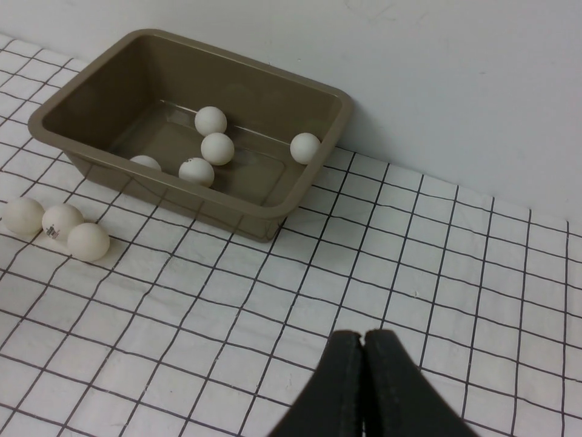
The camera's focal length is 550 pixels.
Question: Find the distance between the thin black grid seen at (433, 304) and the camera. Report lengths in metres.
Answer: About 0.601 metres

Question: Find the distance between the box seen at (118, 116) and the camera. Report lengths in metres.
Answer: About 0.694 metres

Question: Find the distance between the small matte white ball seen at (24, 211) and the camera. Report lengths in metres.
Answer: About 0.584 metres

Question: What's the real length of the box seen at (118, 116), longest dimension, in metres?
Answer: About 0.305 metres

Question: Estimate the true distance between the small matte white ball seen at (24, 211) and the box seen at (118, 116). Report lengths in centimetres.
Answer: About 17.4 centimetres

